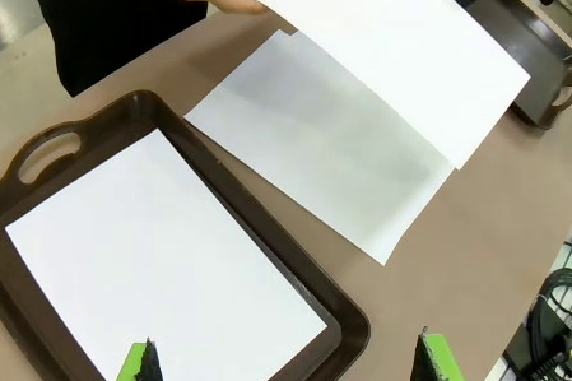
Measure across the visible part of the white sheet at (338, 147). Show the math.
Physical size ≈ 29.9 cm
Endpoints: (235, 70), (421, 209)
Size in the image = √((421 − 235)² + (209 − 70)²) = 232 px
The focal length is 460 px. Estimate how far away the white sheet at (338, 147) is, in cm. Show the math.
Depth = focal length × physical size / size in the image = 460 × 29.9 / 232 = 59.3 cm
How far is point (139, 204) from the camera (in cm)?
48.5
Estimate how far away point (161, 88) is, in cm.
55.3
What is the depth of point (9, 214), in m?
0.450
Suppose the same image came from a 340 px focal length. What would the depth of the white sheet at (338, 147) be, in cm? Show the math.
Depth = focal length × physical size / size in the image = 340 × 29.9 / 232 = 43.8 cm
